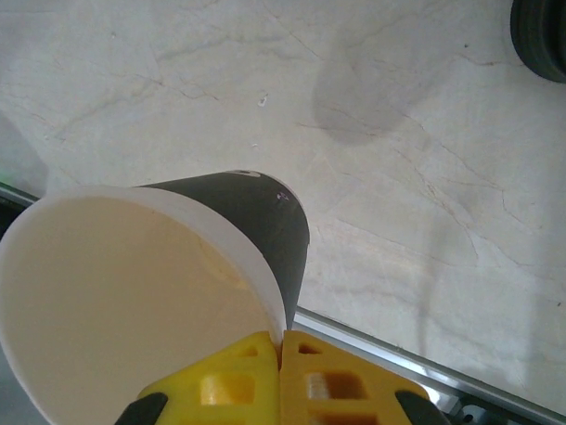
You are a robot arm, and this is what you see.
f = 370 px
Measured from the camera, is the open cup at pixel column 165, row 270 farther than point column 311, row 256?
No
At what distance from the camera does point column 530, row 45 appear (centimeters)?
Its depth is about 21.9 cm.
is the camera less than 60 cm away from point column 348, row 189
Yes
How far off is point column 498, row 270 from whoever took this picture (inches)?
Close to 11.4 in.
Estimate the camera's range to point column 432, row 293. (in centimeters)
Close to 30.7 cm.
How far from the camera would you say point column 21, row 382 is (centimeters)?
Estimated at 10.5 cm.
